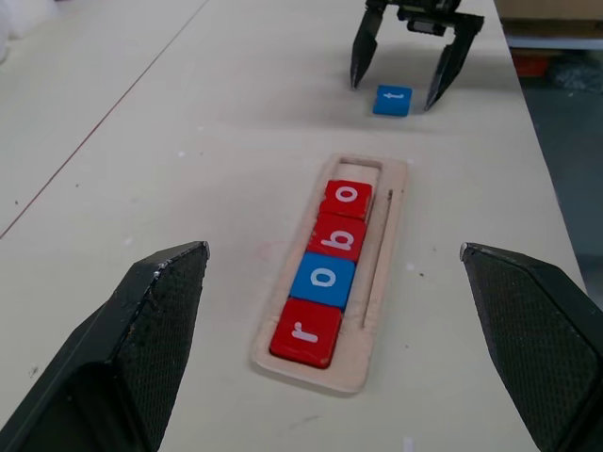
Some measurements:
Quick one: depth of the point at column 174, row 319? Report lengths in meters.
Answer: 0.078
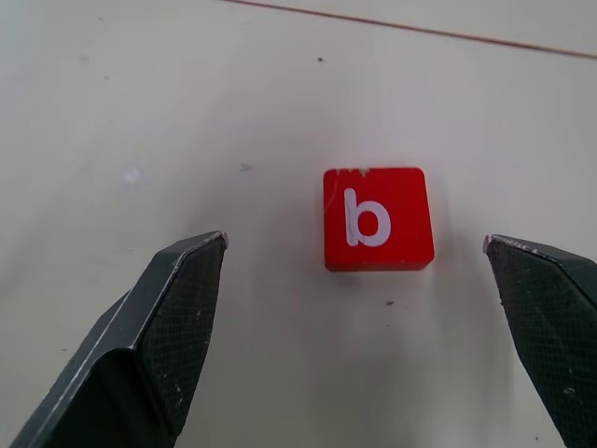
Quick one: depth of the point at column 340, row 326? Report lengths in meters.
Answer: 0.100
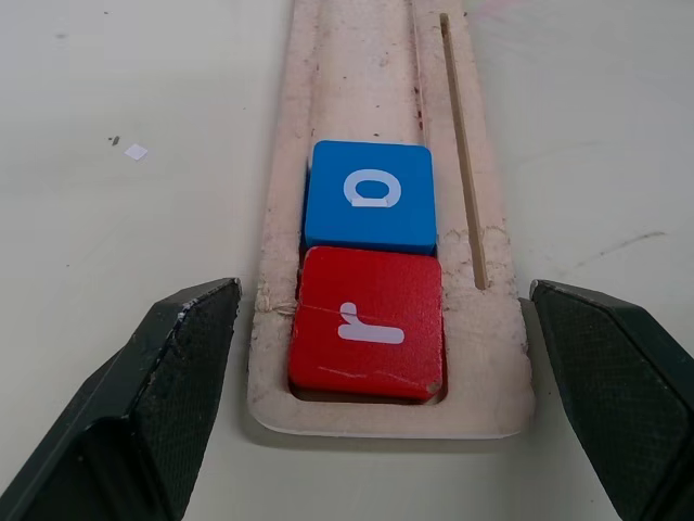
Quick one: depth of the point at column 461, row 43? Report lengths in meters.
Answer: 0.136
